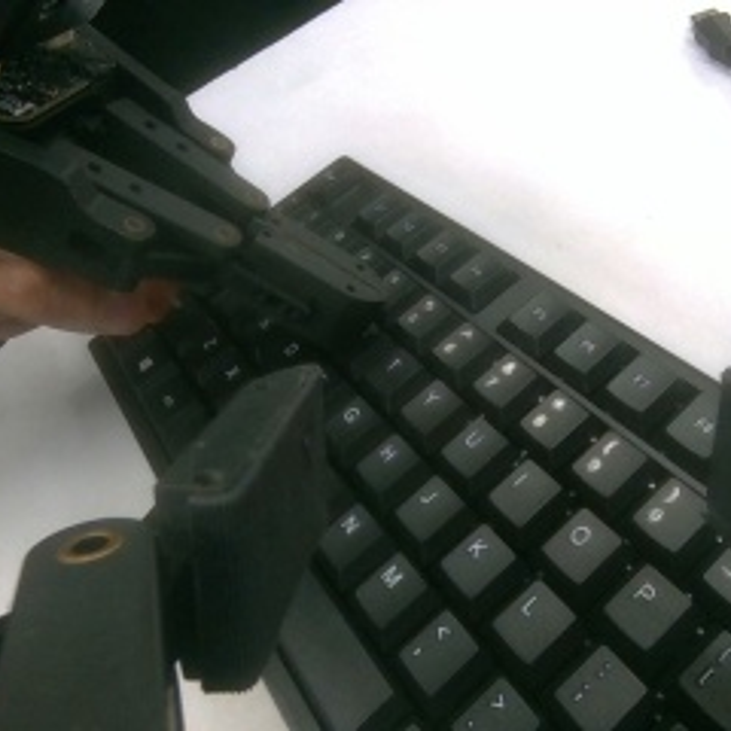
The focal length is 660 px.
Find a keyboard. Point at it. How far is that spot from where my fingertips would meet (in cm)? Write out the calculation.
Where the fingertips would meet: at (511, 416), depth ≈ 11.2 cm
Keyboard: at (528, 595), depth ≈ 14.1 cm
Ahead = object depth - fingertip depth = 14.1 - 11.2 = 2.9 cm
Right of the fingertips ≈ 0.6 cm
Down from the fingertips ≈ 4.0 cm
Total distance = √(ahead² + right² + down²) = √(2.9² + 0.6² + 4.0²) = 5.0 cm
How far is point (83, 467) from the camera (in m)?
0.229
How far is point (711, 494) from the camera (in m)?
0.101
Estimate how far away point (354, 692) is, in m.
0.141
